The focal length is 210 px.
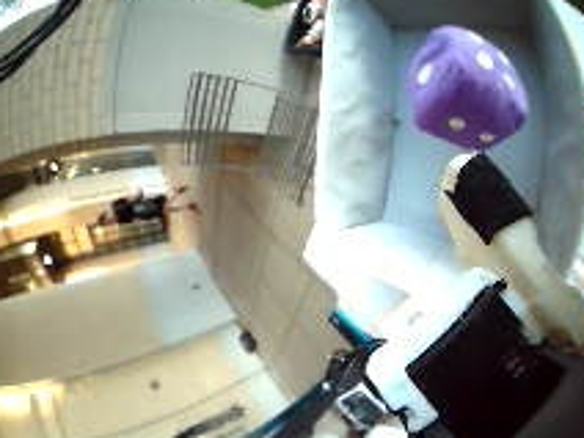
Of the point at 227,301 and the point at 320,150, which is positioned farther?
the point at 227,301

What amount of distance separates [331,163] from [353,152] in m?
0.039

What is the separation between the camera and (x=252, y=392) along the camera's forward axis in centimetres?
223.3

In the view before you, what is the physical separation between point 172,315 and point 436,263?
11.865 feet

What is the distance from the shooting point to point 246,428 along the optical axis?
5.903ft

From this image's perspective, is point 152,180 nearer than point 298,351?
No

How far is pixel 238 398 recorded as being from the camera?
211.9 cm

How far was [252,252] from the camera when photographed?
7.661ft

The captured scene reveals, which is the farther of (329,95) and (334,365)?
(334,365)

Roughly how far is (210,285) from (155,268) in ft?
3.878

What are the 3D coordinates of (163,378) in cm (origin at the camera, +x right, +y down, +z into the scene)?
(-172.9, 208.1, 201.7)

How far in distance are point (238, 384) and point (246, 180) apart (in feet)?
8.741

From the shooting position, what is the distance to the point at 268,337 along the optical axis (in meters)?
2.365

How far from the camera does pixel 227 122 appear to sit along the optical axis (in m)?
1.079

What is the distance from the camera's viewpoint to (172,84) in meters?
0.891

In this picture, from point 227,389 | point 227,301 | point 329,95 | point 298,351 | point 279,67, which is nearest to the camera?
point 329,95

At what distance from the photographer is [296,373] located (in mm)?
2016

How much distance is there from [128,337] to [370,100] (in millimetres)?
3688

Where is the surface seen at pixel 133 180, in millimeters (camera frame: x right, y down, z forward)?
(-4104, -1089, 4645)

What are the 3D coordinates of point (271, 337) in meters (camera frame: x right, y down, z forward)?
(-0.257, 1.443, 2.315)

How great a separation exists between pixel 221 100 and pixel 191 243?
13.233ft

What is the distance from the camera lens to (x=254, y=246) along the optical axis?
2255mm

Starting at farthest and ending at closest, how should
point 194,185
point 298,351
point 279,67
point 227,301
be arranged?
point 194,185 → point 227,301 → point 298,351 → point 279,67
